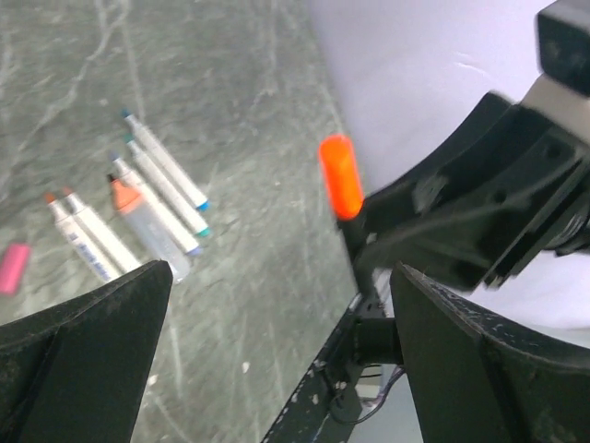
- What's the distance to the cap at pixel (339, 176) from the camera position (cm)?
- 18.5 cm
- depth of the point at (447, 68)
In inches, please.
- 25.1 in
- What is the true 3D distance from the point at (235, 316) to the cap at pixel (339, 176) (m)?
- 0.254 m
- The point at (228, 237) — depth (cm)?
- 40.9 cm
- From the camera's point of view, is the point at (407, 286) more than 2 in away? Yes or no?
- Yes
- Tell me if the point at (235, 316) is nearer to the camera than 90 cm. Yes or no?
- Yes
